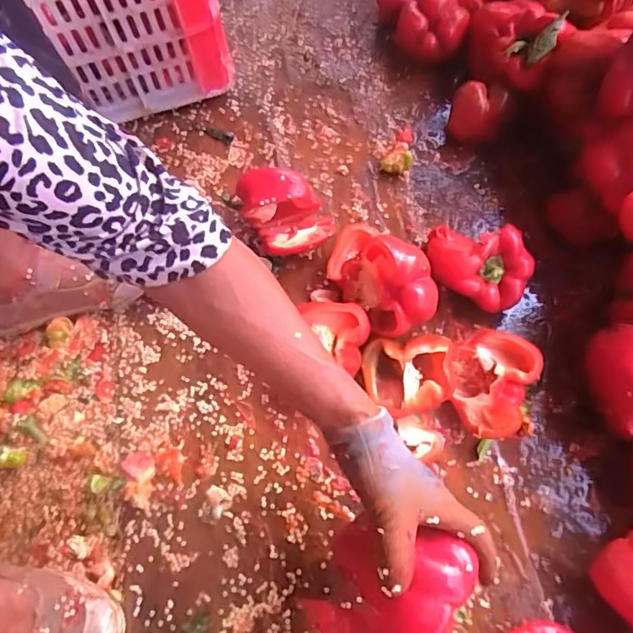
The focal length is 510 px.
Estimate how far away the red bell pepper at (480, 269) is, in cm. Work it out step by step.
Endpoints: (430, 265), (535, 265)
True size ≈ 11.7 cm
Size in pixels = 535 - 430 = 105 px
Distance = focal length · true size / size in pixels = 510 · 11.7 / 105 = 56.8 cm
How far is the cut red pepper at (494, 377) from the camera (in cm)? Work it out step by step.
Endpoints: (493, 329), (493, 439)
True size ≈ 11.2 cm
Size in pixels = 439 - 329 = 110 px
Distance = focal length · true size / size in pixels = 510 · 11.2 / 110 = 51.9 cm
